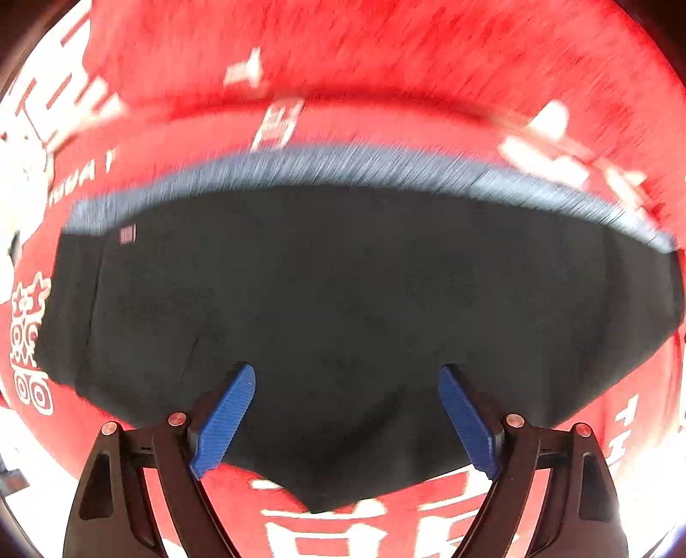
Seen from the camera, the surface at 379,391 lies at a depth of 132 mm.
Measured from the camera, the red cloth at 386,65 is 134 mm away.
The camera is separated from the pants at 343,301 by 138 mm.
From the look of it, the surface at 440,186 is 149 mm from the camera.
Along the camera's viewing axis, the surface at 263,448 is 125 mm out.
The range from the camera to the surface at 251,84 is 159 mm.
For the surface at 563,306 versus the surface at 145,140, the deeper object is the surface at 145,140.
